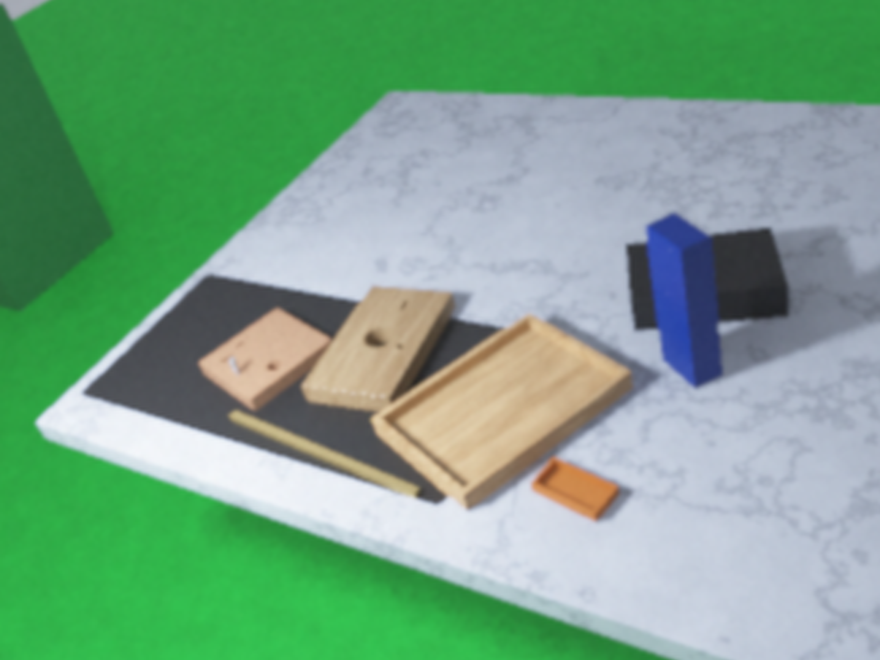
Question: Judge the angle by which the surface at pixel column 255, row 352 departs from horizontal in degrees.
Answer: roughly 1°

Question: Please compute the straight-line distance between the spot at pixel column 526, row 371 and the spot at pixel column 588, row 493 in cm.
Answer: roughly 18 cm

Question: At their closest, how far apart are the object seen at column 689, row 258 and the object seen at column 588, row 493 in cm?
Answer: roughly 15 cm

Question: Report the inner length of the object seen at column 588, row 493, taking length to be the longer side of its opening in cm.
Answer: roughly 6 cm

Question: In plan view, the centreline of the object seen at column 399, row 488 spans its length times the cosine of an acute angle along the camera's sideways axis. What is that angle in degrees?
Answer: roughly 36°

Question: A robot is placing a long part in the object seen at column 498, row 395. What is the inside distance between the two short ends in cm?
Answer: roughly 20 cm

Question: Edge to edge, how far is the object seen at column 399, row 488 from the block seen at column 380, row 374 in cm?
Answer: roughly 5 cm

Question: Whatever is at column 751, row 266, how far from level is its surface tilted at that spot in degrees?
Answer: roughly 0°

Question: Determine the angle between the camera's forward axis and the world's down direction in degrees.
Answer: roughly 52°

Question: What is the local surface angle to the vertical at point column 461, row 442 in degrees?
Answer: roughly 90°

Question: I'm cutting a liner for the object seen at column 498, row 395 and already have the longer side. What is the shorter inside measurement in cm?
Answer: roughly 14 cm

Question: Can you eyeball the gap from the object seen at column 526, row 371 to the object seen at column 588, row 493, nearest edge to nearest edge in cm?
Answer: roughly 2 cm

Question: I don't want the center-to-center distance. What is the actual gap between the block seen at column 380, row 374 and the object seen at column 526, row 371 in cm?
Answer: roughly 1 cm

